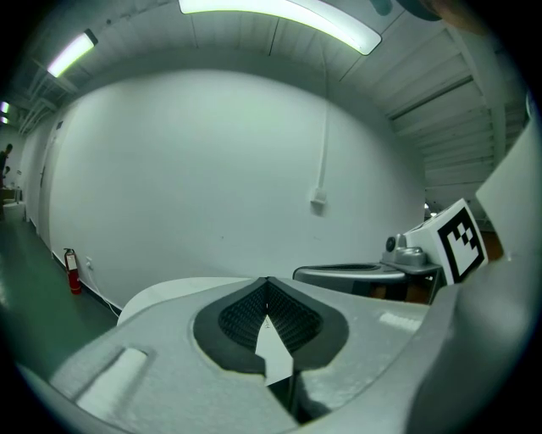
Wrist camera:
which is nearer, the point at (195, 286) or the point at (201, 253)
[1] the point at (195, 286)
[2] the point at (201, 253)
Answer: [1] the point at (195, 286)
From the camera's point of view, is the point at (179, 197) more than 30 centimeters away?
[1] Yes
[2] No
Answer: [1] Yes
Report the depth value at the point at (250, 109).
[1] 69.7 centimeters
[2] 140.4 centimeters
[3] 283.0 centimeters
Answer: [1] 69.7 centimeters
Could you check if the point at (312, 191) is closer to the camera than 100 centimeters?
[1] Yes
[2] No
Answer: [1] Yes
